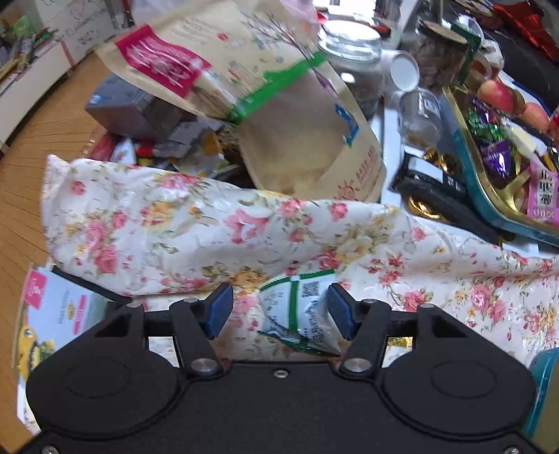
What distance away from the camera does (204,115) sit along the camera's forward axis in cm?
15.5

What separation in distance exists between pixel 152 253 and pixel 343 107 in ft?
0.61

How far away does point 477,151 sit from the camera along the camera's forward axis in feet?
0.64

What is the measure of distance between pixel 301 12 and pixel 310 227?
25.9 cm

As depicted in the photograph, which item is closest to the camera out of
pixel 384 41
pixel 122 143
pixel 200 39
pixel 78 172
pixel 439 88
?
pixel 200 39

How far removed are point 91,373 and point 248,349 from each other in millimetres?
152

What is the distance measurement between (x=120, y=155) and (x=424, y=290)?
0.33 meters

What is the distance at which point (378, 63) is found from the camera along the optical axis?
0.718 feet

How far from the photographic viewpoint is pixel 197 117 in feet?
0.78

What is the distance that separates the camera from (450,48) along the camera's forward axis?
23.3 centimetres

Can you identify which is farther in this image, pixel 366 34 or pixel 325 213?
pixel 366 34

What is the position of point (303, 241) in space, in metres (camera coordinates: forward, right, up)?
(0.176, 0.015, -0.009)

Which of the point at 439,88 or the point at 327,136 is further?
the point at 439,88

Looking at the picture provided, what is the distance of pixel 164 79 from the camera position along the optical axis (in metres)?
0.14

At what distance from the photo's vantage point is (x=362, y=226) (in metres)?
0.18

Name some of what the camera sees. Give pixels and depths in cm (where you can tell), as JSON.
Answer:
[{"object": "large kraft pouch", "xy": [279, 104], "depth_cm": 16.2}, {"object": "floral cloth", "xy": [209, 223], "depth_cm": 16.0}, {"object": "white-and-green packet", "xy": [300, 314]}]

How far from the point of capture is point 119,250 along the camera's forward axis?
0.16 m

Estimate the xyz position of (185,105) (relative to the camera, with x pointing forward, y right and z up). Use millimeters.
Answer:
(149, -63, 80)
